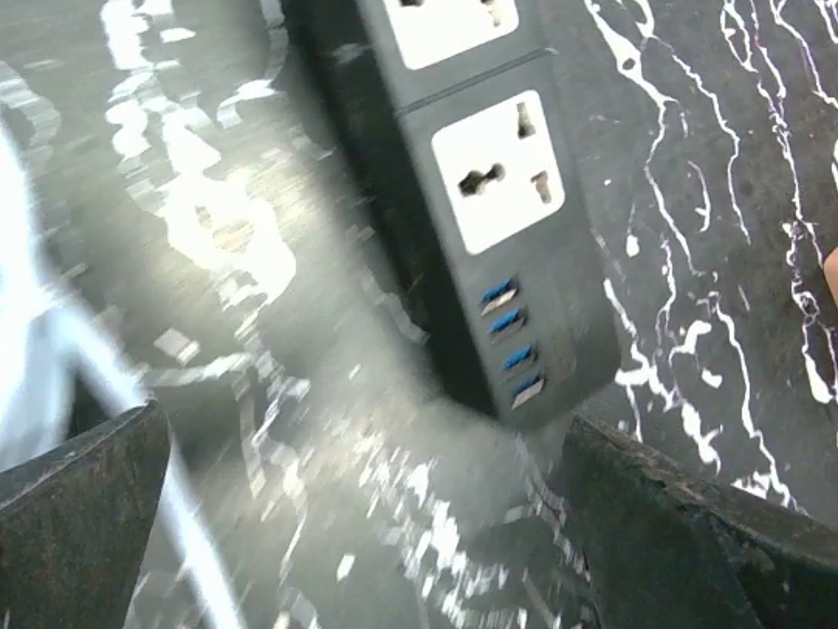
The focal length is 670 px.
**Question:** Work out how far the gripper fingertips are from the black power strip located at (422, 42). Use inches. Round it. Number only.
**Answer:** 4

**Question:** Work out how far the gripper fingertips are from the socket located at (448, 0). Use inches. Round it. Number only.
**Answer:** 4

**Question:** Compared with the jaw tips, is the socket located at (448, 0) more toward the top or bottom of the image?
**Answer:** top

